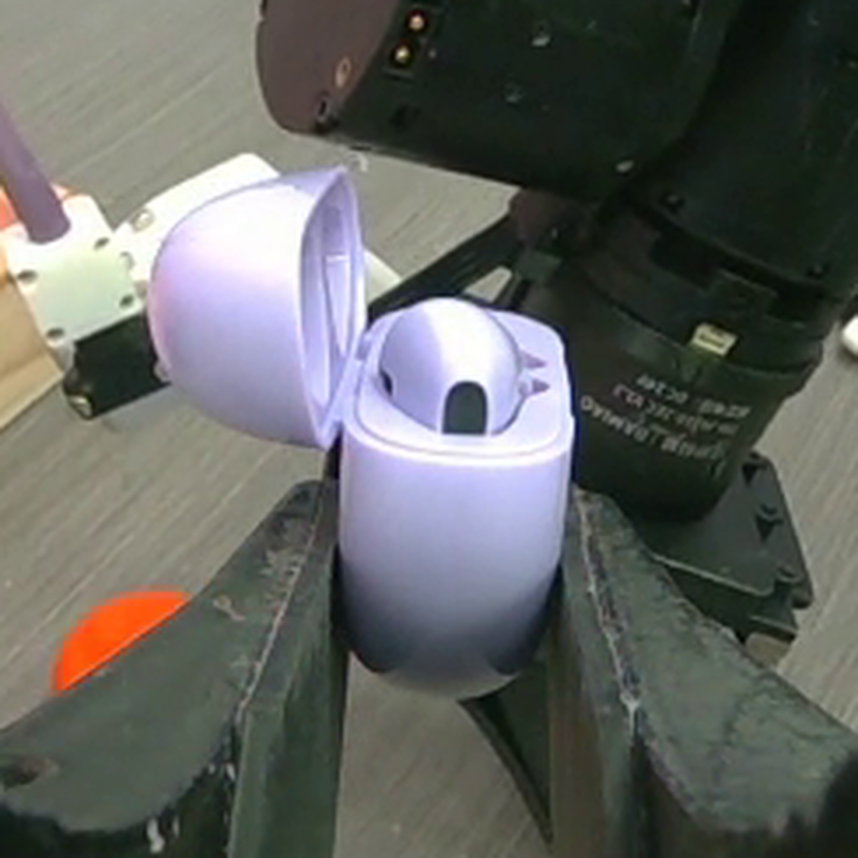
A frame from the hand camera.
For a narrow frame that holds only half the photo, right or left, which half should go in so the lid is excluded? right
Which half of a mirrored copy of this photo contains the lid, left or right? right
